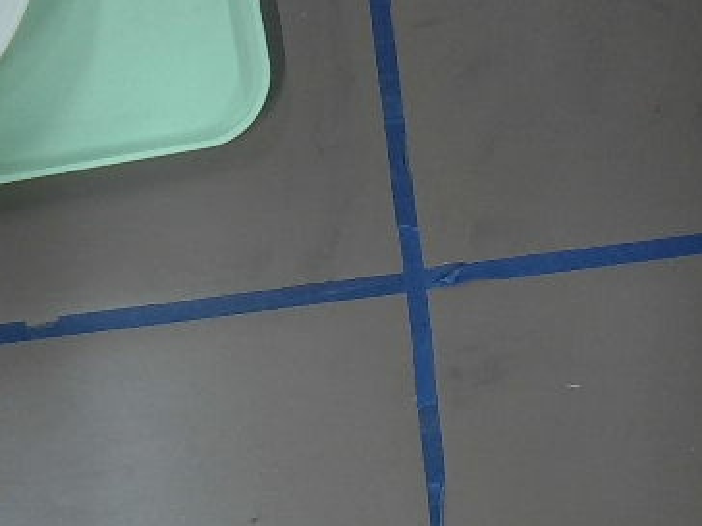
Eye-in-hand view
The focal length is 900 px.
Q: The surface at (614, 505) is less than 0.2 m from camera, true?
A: No
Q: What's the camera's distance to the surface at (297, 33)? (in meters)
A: 0.424
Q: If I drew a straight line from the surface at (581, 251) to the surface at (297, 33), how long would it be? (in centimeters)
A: 17.0
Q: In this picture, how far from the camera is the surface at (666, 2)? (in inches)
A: 16.9
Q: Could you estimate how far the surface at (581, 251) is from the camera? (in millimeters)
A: 437
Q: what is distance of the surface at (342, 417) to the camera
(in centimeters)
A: 43.8
